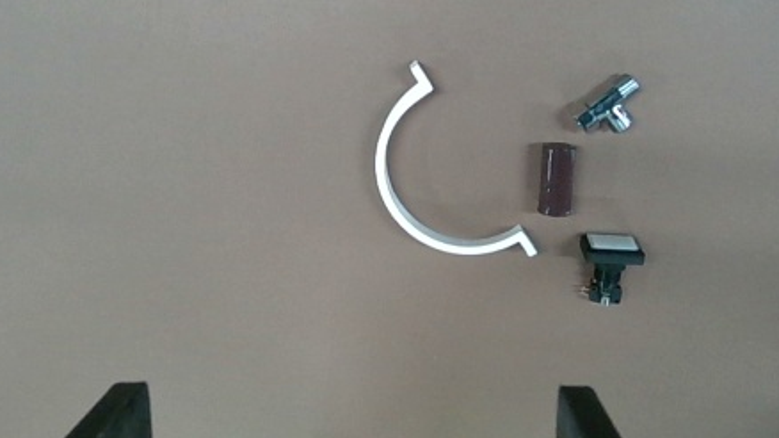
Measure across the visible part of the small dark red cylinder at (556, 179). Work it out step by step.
True span ≈ 6.4 cm
Opposite edges: (554, 216), (559, 143)
Apparent span = √((559 − 554)² + (216 − 143)²) = 73 px
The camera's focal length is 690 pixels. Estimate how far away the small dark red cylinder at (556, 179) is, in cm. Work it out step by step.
Distance = focal length × true span ÷ apparent span = 690 × 6.4 ÷ 73 = 60.5 cm
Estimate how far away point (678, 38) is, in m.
0.586
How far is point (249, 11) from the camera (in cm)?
60.7
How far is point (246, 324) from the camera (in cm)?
67.0
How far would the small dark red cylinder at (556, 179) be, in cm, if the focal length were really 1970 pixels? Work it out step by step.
Distance = focal length × true span ÷ apparent span = 1970 × 6.4 ÷ 73 = 172.7 cm
